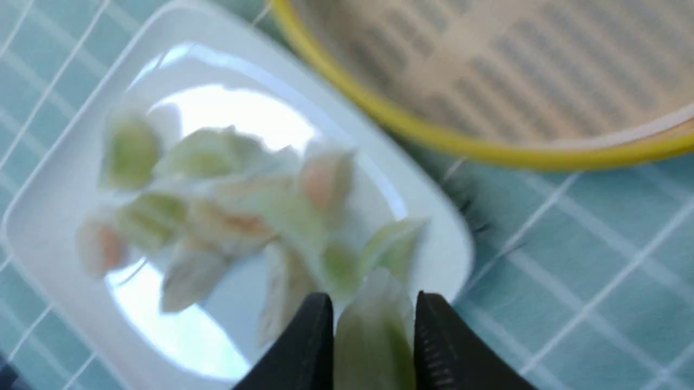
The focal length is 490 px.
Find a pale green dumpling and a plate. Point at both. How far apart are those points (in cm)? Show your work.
Pale green dumpling: pixel (131, 153), depth ≈ 30.7 cm
Plate: pixel (201, 71), depth ≈ 29.5 cm
Gap in the image plane ≈ 6.7 cm
Depth gap = 30.7 - 29.5 = 1.2 cm
Straight-line distance = √(gap in the image plane² + depth gap²) = √(6.7² + 1.2²) = 6.8 cm
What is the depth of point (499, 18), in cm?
24.1
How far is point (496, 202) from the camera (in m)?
0.27
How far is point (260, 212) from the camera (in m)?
0.28
